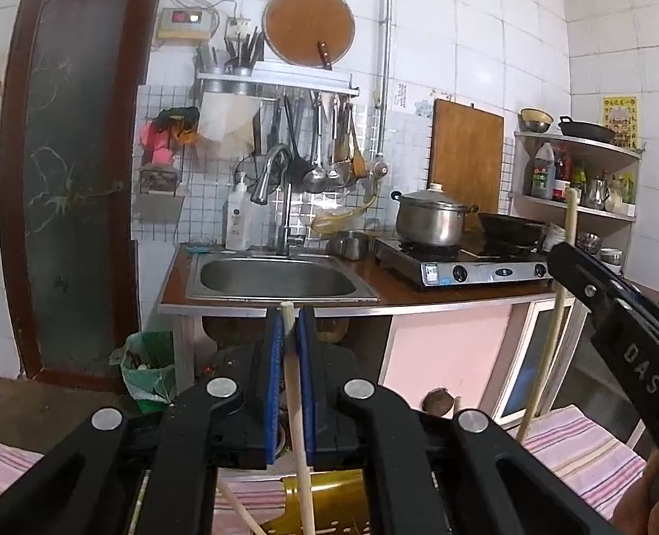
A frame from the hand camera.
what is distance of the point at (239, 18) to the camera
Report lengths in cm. 111.3 centimetres
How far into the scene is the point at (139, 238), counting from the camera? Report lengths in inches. 49.9 inches
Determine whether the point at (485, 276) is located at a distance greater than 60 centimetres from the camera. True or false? true
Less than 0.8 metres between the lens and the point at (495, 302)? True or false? false
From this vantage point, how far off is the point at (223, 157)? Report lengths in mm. 1182 millimetres
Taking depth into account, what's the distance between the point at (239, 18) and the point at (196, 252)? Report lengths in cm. 89.1 centimetres
